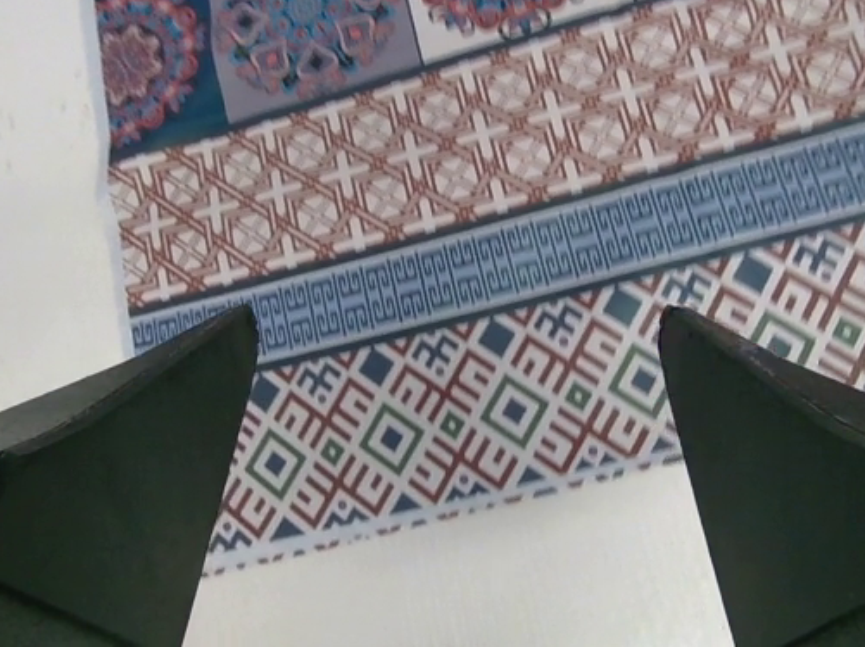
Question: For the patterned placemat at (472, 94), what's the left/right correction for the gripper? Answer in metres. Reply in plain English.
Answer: 0.006 meters to the right or so.

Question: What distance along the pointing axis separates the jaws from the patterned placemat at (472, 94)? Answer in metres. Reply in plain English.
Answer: 0.204 meters.

